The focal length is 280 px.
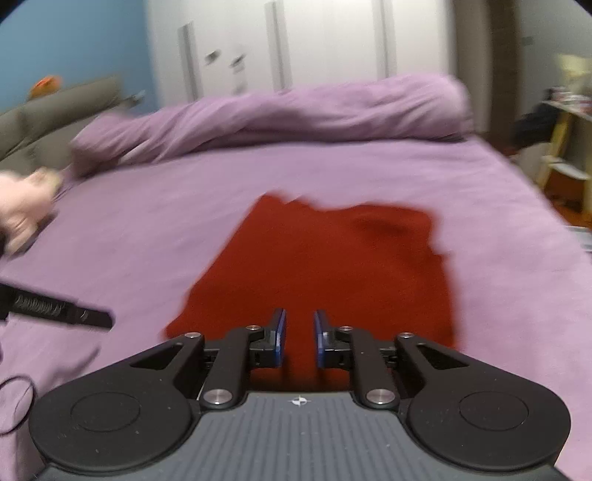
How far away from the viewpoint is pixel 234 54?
1.771 metres

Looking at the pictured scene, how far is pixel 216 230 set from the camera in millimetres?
411

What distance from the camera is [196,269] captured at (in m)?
0.336

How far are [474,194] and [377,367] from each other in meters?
0.463

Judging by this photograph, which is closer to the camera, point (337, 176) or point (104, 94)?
point (337, 176)

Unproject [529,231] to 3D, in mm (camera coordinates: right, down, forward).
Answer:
(344, -29, 305)

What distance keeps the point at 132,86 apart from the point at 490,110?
12.979 ft

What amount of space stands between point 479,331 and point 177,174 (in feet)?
2.537

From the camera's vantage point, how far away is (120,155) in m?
0.913

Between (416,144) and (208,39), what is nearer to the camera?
(416,144)

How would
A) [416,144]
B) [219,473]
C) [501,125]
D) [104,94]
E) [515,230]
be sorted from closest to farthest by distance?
[219,473] < [515,230] < [416,144] < [104,94] < [501,125]

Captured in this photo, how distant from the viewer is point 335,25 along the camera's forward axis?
1503 millimetres

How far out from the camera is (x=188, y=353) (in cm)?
7.3

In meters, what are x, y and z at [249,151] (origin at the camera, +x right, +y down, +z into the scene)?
(-0.146, -0.294, 0.775)

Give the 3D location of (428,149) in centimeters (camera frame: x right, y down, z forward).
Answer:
(33.8, -26.5, 63.1)

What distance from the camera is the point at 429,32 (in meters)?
1.348

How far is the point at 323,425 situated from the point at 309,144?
790 mm

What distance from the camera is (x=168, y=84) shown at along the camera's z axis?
2.005m

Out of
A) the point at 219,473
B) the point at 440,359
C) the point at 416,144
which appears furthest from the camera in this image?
the point at 416,144

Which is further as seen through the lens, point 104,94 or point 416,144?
point 104,94

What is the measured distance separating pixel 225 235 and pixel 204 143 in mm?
623

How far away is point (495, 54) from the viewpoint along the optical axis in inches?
79.14

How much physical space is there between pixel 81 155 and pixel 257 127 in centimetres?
82.7
